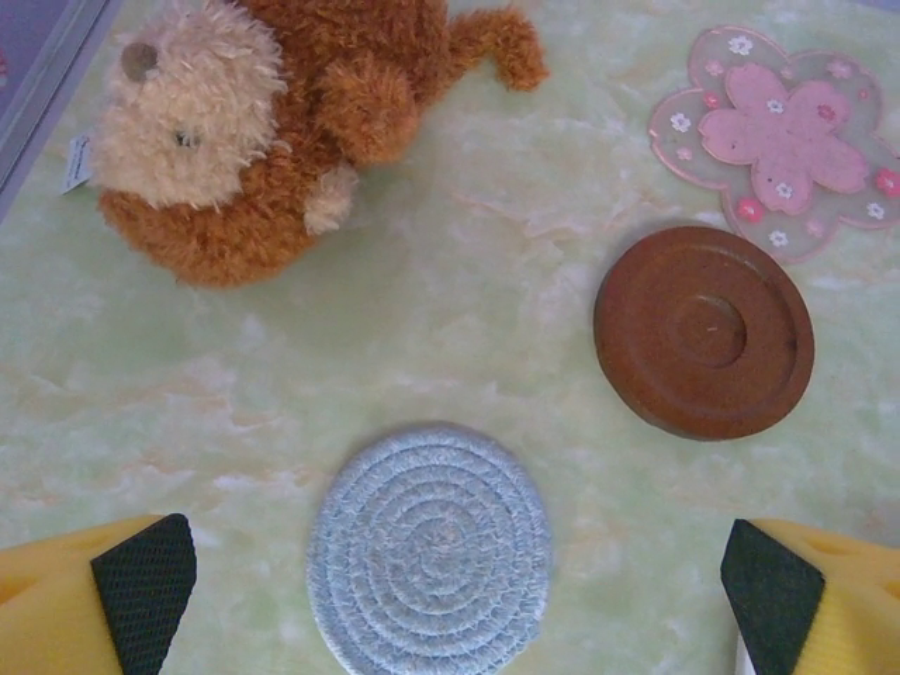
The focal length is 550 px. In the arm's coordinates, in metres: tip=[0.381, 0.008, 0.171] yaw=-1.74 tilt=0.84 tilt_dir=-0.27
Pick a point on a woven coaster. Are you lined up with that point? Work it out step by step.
Woven coaster: at (429, 550)
Going straight down, the gripper lands at: (420, 516)
Error right in the picture ≈ 0.004 m
Error up in the picture ≈ -0.013 m
Picture right, in the arm's axes = (cos(yaw), sin(yaw)) = (cos(-1.74), sin(-1.74)) = (-0.168, -0.986)
Picture up, in the arm's axes = (-sin(yaw), cos(yaw)) = (0.986, -0.168)
Move = error right × picture right + error up × picture up = 0.004 × (-0.168, -0.986) + (-0.013) × (0.986, -0.168) = (-0.013, -0.002) m
New position = tip + move = (0.381, 0.008) + (-0.013, -0.002) = (0.368, 0.006) m
Length of the move = √((-0.013)² + (-0.002)²) = 0.013 m
Lined up (within 0.02 m)? 0.013 < 0.02, so yes
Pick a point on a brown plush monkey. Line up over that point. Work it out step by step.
Brown plush monkey: at (241, 127)
Going straight down, the gripper lands at: (420, 516)
Error right in the picture ≈ -0.071 m
Error up in the picture ≈ 0.130 m
Picture right, in the arm's axes = (cos(yaw), sin(yaw)) = (cos(-1.74), sin(-1.74)) = (-0.168, -0.986)
Picture up, in the arm's axes = (-sin(yaw), cos(yaw)) = (0.986, -0.168)
Move = error right × picture right + error up × picture up = -0.071 × (-0.168, -0.986) + 0.130 × (0.986, -0.168) = (0.140, 0.048) m
New position = tip + move = (0.381, 0.008) + (0.140, 0.048) = (0.521, 0.056) m
Length of the move = √(0.140² + 0.048²) = 0.148 m
Lined up already (within 0.02 m)? 0.148 ≥ 0.02, so no
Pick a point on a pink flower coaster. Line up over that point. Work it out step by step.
Pink flower coaster: at (781, 141)
Going straight down, the gripper lands at: (420, 516)
Error right in the picture ≈ 0.204 m
Error up in the picture ≈ 0.209 m
Picture right, in the arm's axes = (cos(yaw), sin(yaw)) = (cos(-1.74), sin(-1.74)) = (-0.168, -0.986)
Picture up, in the arm's axes = (-sin(yaw), cos(yaw)) = (0.986, -0.168)
Move = error right × picture right + error up × picture up = 0.204 × (-0.168, -0.986) + 0.209 × (0.986, -0.168) = (0.172, -0.236) m
New position = tip + move = (0.381, 0.008) + (0.172, -0.236) = (0.553, -0.228) m
Length of the move = √(0.172² + (-0.236)²) = 0.292 m
Lined up already (within 0.02 m)? 0.292 ≥ 0.02, so no
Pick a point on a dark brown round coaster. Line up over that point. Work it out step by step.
Dark brown round coaster: at (703, 331)
Going straight down, the gripper lands at: (420, 516)
Error right in the picture ≈ 0.139 m
Error up in the picture ≈ 0.090 m
Picture right, in the arm's axes = (cos(yaw), sin(yaw)) = (cos(-1.74), sin(-1.74)) = (-0.168, -0.986)
Picture up, in the arm's axes = (-sin(yaw), cos(yaw)) = (0.986, -0.168)
Move = error right × picture right + error up × picture up = 0.139 × (-0.168, -0.986) + 0.090 × (0.986, -0.168) = (0.065, -0.152) m
New position = tip + move = (0.381, 0.008) + (0.065, -0.152) = (0.446, -0.144) m
Length of the move = √(0.065² + (-0.152)²) = 0.165 m
Lined up already (within 0.02 m)? 0.165 ≥ 0.02, so no
